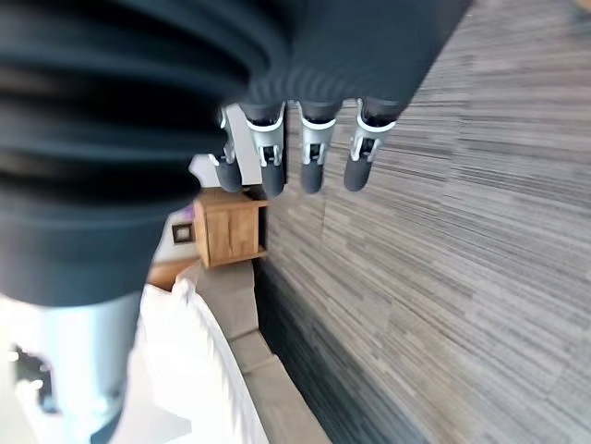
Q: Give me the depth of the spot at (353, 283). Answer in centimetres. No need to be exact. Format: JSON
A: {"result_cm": 100}
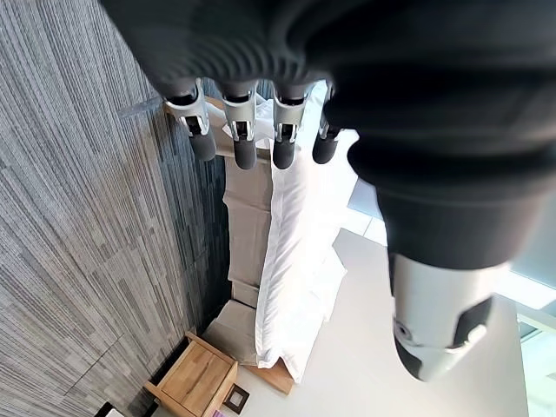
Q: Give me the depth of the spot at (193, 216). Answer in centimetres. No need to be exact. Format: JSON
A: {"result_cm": 113}
